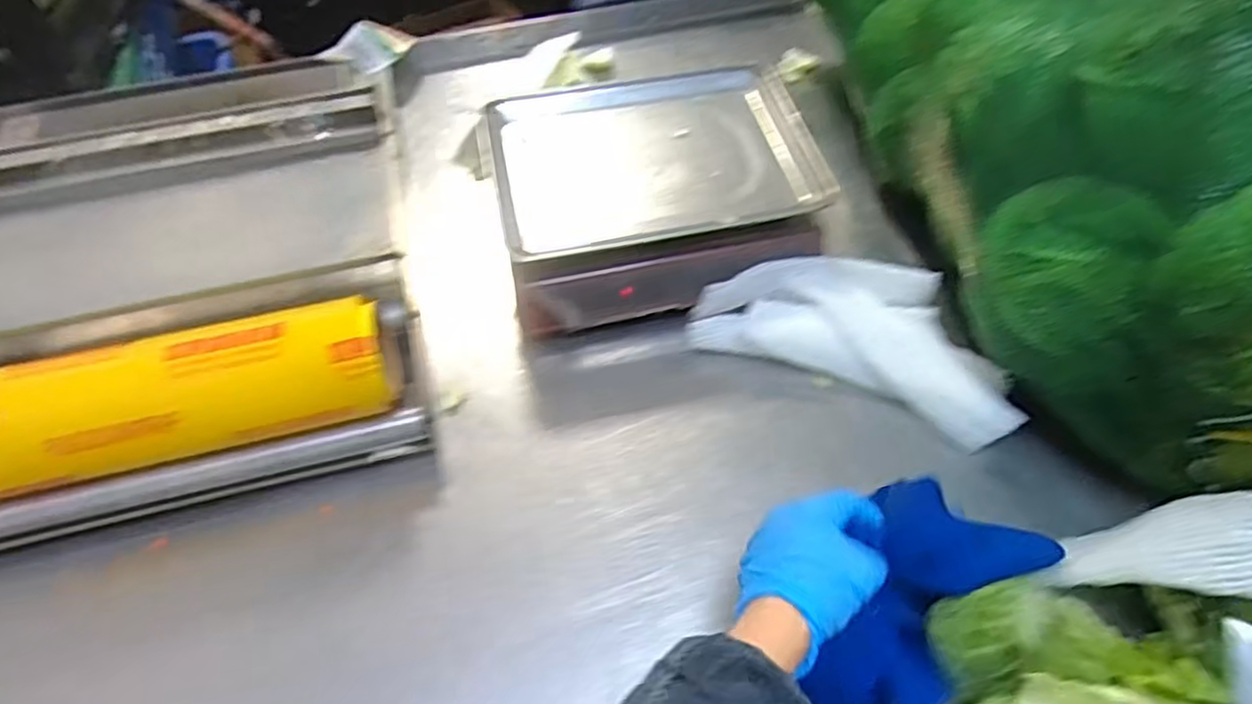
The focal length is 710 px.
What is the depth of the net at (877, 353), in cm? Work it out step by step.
Edges: (700, 293), (1026, 416)
True span ≈ 33.7 cm
Span in pixels = sqrt((1026 - 700)^2 + (416 - 293)^2) = 348 px
Depth = focal length * true span / span in pixels = 710 * 33.7 / 348 = 68.8 cm
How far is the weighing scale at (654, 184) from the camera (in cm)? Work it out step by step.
Edges: (504, 238), (830, 171)
True span ≈ 36.6 cm
Span in pixels = sqrt((830 - 504)^2 + (238 - 171)^2) = 333 px
Depth = focal length * true span / span in pixels = 710 * 36.6 / 333 = 78.0 cm
